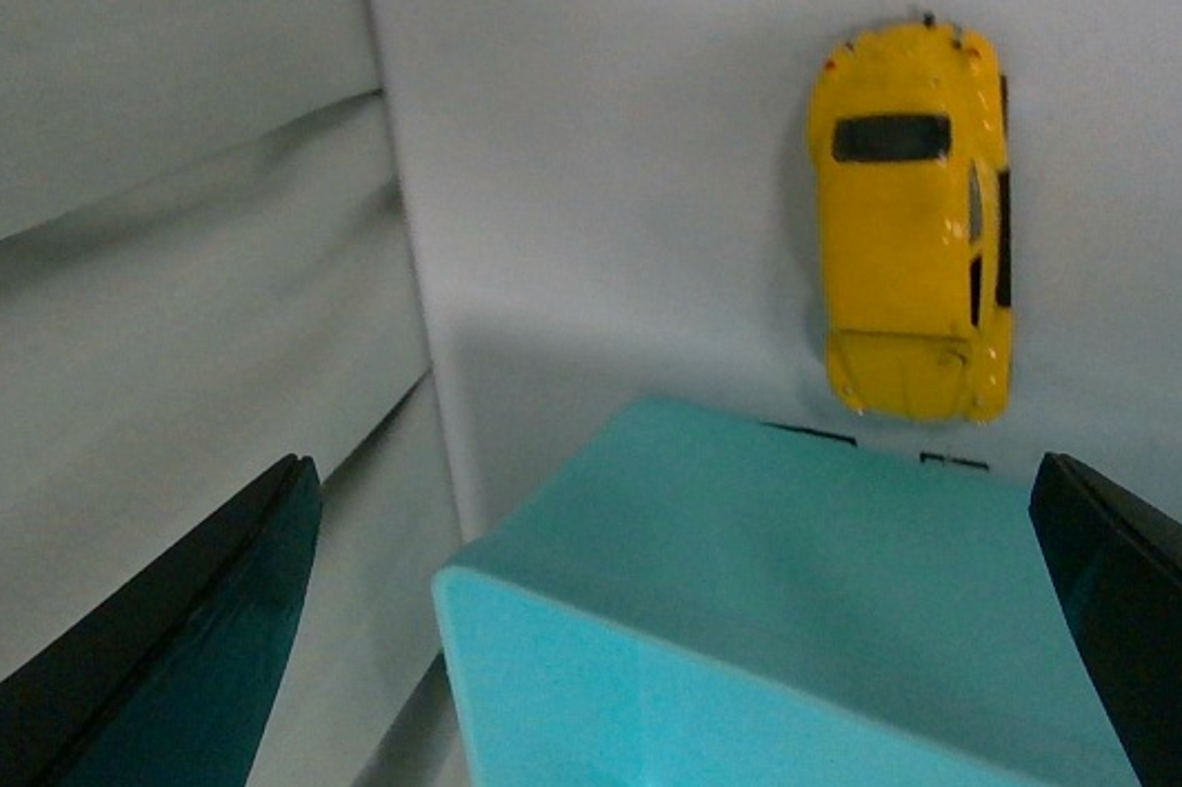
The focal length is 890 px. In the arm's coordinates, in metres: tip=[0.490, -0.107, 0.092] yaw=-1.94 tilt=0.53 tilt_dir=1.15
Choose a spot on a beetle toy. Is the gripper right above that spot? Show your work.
Beetle toy: pixel (912, 223)
Going straight down, the gripper lands at: (904, 142)
Offset right in the picture ≈ 0.006 m
Offset up in the picture ≈ -0.017 m
Picture right, in the arm's axes = (cos(yaw), sin(yaw)) = (cos(-1.94), sin(-1.94)) = (-0.361, -0.933)
Picture up, in the arm's axes = (-sin(yaw), cos(yaw)) = (0.933, -0.361)
Move = offset right · picture right + offset up · picture up = 0.006 · (-0.361, -0.933) + (-0.017) · (0.933, -0.361) = (-0.018, 0.001) m
Target = tip + move = (0.490, -0.107) + (-0.018, 0.001) = (0.472, -0.106) m
Distance to move = √((-0.018)² + 0.001²) = 0.018 m
Lined up (within 0.02 m)? 0.018 < 0.02, so yes
